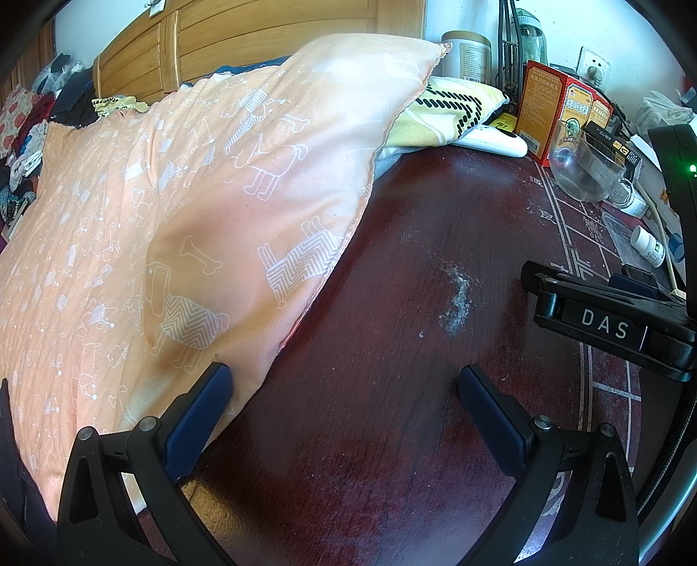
[request] how far away is pixel <299, 419> from pixel <443, 339>
A. 0.044 metres
B. 0.066 metres
C. 0.029 metres
[reply] B. 0.066 metres
[request] Looking at this photo, what's the depth of pixel <263, 457>?
A. 0.035 metres
B. 0.023 metres
C. 0.053 metres
D. 0.080 metres
[reply] D. 0.080 metres
[request] Give me the range from the camera to pixel <465, 249>.
A. 0.082 metres
B. 0.134 metres
[reply] B. 0.134 metres
[request] Depth difference? pixel <431, 217> vs. pixel <452, 281>. Measure in metres.
[reply] 0.026 metres.
[request] What's the camera's distance to pixel <299, 419>?
A. 0.089 metres
B. 0.182 metres
[reply] A. 0.089 metres
